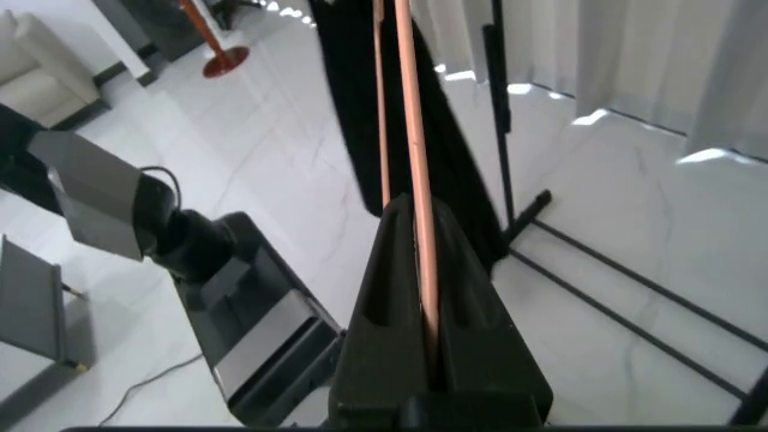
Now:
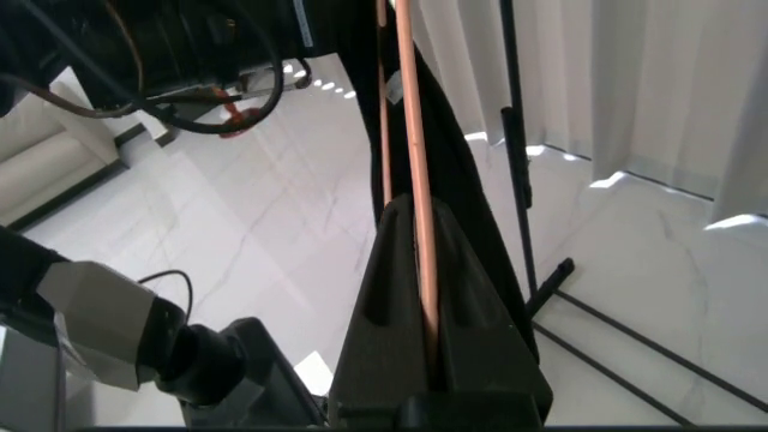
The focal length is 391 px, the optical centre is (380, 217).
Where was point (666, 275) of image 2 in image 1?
[637, 205]
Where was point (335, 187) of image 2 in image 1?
[322, 126]
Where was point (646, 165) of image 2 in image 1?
[628, 102]
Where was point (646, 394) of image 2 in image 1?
[607, 309]
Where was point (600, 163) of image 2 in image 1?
[583, 101]
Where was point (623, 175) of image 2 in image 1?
[605, 113]
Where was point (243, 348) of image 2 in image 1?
[231, 234]
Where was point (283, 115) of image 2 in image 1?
[269, 56]
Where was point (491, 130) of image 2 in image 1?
[478, 67]
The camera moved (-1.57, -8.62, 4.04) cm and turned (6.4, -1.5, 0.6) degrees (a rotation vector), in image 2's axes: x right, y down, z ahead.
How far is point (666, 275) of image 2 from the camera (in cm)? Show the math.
Match in image 1: (637, 205)
Lens distortion: small
Corrected for the turn = (637, 205) rotated by (-6.4, 1.5, -0.6) degrees = (653, 246)
Parallax in y = 246 − 275 = -29 px
Pixels from centre = 246 − 217 = 29 px
Depth = (focal length × move down − pixels from centre × move ahead) ÷ parallax = (391 × (-8.62) − 29 × 4.04) ÷ (-29) = (-3370.42 − 117.16) ÷ (-29) = -3487.58 ÷ (-29) = 120.3 cm
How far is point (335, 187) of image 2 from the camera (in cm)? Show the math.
Match in image 1: (322, 126)
Lens distortion: small
Corrected for the turn = (322, 126) rotated by (-6.4, 1.5, -0.6) degrees = (333, 172)
Parallax in y = 172 − 187 = -15 px
Pixels from centre = 172 − 217 = -45 px
Depth = (focal length × move down − pixels from centre × move ahead) ÷ parallax = (391 × (-8.62) − (-45) × 4.04) ÷ (-15) = (-3370.42 − (-181.8)) ÷ (-15) = -3188.62 ÷ (-15) = 212.6 cm
